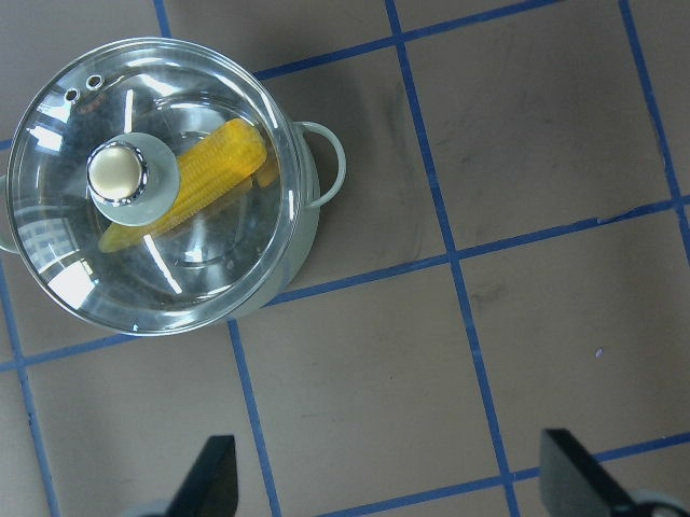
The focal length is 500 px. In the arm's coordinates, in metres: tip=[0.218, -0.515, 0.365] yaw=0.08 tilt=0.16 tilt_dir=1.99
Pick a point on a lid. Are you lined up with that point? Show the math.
Lid: pixel (137, 99)
Going straight down, the gripper lands at: (380, 335)
Error right in the image ≈ -0.206 m
Error up in the image ≈ 0.217 m
Image right, in the arm's axes = (cos(yaw), sin(yaw)) = (cos(0.08), sin(0.08)) = (0.997, 0.080)
Image up, in the arm's axes = (-sin(yaw), cos(yaw)) = (-0.080, 0.997)
Move = error right × image right + error up × image up = -0.206 × (0.997, 0.080) + 0.217 × (-0.080, 0.997) = (-0.223, 0.200) m
New position = tip + move = (0.218, -0.515) + (-0.223, 0.200) = (-0.005, -0.315) m
Length of the move = √((-0.223)² + 0.200²) = 0.300 m
Lined up (within 0.02 m)? 0.300 ≥ 0.02, so no
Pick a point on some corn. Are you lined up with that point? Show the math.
Corn: pixel (231, 153)
Going straight down, the gripper lands at: (380, 335)
Error right in the image ≈ -0.125 m
Error up in the image ≈ 0.168 m
Image right, in the arm's axes = (cos(yaw), sin(yaw)) = (cos(0.08), sin(0.08)) = (0.997, 0.080)
Image up, in the arm's axes = (-sin(yaw), cos(yaw)) = (-0.080, 0.997)
Move = error right × image right + error up × image up = -0.125 × (0.997, 0.080) + 0.168 × (-0.080, 0.997) = (-0.138, 0.157) m
New position = tip + move = (0.218, -0.515) + (-0.138, 0.157) = (0.080, -0.358) m
Length of the move = √((-0.138)² + 0.157²) = 0.209 m
Lined up (within 0.02 m)? 0.209 ≥ 0.02, so no
